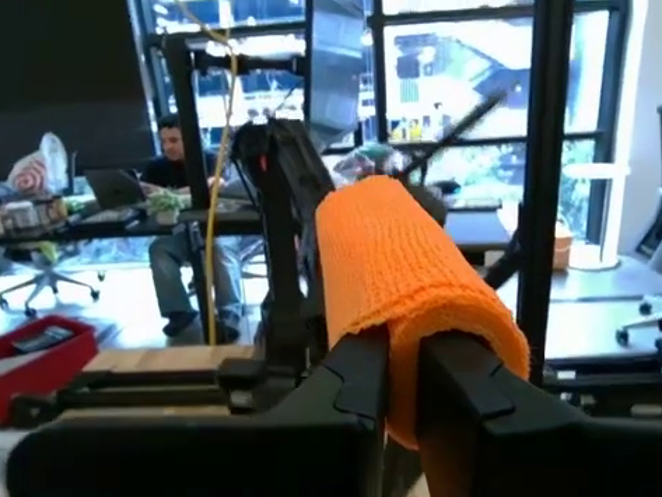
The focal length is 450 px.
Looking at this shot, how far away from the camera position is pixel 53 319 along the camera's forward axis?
2.58 metres

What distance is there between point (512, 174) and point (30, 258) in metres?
3.43

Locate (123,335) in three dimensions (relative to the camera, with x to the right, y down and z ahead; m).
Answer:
(-1.232, 0.518, 2.730)

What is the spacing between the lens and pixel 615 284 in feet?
8.95

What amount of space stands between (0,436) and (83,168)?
3.13m

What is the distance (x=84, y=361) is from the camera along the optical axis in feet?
7.75

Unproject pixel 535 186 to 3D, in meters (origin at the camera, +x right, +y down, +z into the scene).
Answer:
(0.263, -0.079, 0.571)

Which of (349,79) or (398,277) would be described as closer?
(398,277)

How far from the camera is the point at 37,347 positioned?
2.27 metres

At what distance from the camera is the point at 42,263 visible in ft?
10.43

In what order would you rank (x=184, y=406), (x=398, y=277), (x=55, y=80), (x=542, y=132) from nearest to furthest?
(x=398, y=277)
(x=542, y=132)
(x=184, y=406)
(x=55, y=80)

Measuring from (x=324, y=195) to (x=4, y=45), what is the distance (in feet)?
11.57

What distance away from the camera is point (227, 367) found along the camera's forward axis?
0.73m

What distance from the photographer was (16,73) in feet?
9.94

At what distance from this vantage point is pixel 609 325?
226.6 centimetres

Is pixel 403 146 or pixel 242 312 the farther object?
pixel 403 146

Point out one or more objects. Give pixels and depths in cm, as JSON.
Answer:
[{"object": "seated person", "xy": [172, 171], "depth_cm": 278.0}]

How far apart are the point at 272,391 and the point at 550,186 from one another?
0.48 m
